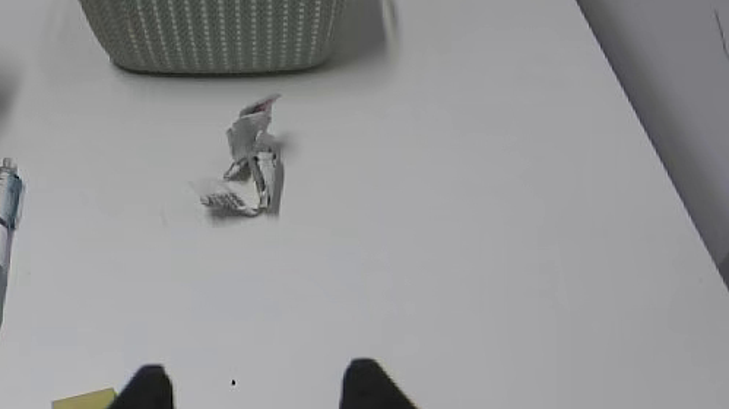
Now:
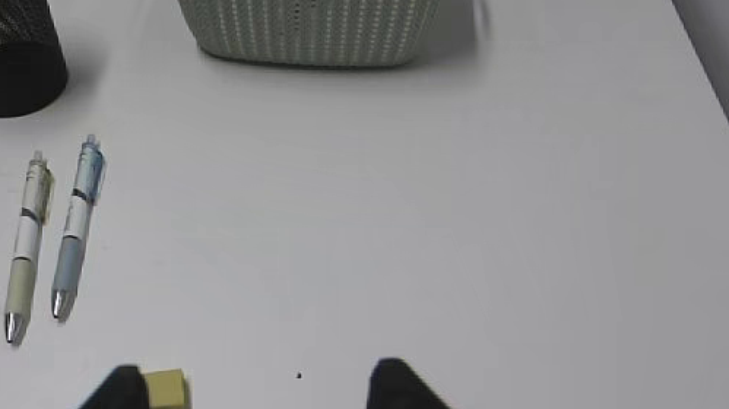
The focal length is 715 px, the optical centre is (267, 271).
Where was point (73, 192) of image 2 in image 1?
out of view
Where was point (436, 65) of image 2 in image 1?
[348, 64]
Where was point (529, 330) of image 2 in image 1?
[454, 316]
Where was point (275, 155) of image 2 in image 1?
[196, 165]
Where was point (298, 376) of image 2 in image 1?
[233, 384]
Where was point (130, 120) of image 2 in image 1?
[47, 141]
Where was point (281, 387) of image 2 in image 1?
[216, 396]
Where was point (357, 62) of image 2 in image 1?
[271, 67]
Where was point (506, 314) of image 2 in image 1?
[431, 303]
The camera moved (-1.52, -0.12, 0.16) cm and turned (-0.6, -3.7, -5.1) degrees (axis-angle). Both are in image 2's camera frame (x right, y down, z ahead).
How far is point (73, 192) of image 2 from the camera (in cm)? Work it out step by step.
Same point in image 1: out of view, so can't triangulate
Depth by eye ≈ 45.5 cm
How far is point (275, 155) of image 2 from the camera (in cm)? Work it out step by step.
Same point in image 1: (196, 165)
Lens distortion: small
Corrected for the turn = (196, 165) rotated by (0.6, 3.7, 5.1) degrees = (252, 154)
Shift in x = 252 - 275 = -23 px
Pixels from centre = 252 - 267 = -15 px
Depth = (focal length · move right - pixels from centre · move ahead) / shift = (715 · (-1.52) - (-15) · 0.16) / (-23) = (-1086.8 - (-2.4)) / (-23) = -1084.4 / (-23) = 47.1 cm
